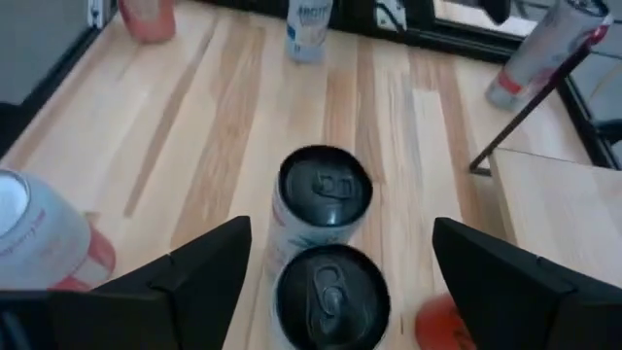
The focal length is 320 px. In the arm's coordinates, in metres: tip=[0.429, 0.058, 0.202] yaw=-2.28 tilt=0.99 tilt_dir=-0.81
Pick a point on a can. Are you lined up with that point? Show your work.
Can: at (323, 186)
Going straight down, the gripper lands at: (322, 273)
Gap right in the image ≈ 0.002 m
Gap up in the image ≈ 0.050 m
Image right, in the arm's axes = (cos(yaw), sin(yaw)) = (cos(-2.28), sin(-2.28)) = (-0.651, -0.759)
Image up, in the arm's axes = (-sin(yaw), cos(yaw)) = (0.759, -0.651)
Move = gap right × image right + gap up × image up = 0.002 × (-0.651, -0.759) + 0.050 × (0.759, -0.651) = (0.037, -0.034) m
New position = tip + move = (0.429, 0.058) + (0.037, -0.034) = (0.466, 0.024) m
Length of the move = √(0.037² + (-0.034)²) = 0.050 m
Lined up (within 0.02 m)? 0.050 ≥ 0.02, so no
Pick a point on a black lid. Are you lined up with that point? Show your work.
Black lid: at (333, 302)
Going straight down, the gripper lands at: (322, 273)
Gap right in the image ≈ 0.005 m
Gap up in the image ≈ -0.014 m
Image right, in the arm's axes = (cos(yaw), sin(yaw)) = (cos(-2.28), sin(-2.28)) = (-0.651, -0.759)
Image up, in the arm's axes = (-sin(yaw), cos(yaw)) = (0.759, -0.651)
Move = gap right × image right + gap up × image up = 0.005 × (-0.651, -0.759) + (-0.014) × (0.759, -0.651) = (-0.014, 0.005) m
New position = tip + move = (0.429, 0.058) + (-0.014, 0.005) = (0.415, 0.063) m
Length of the move = √((-0.014)² + 0.005²) = 0.015 m
Lined up (within 0.02 m)? 0.015 < 0.02, so yes
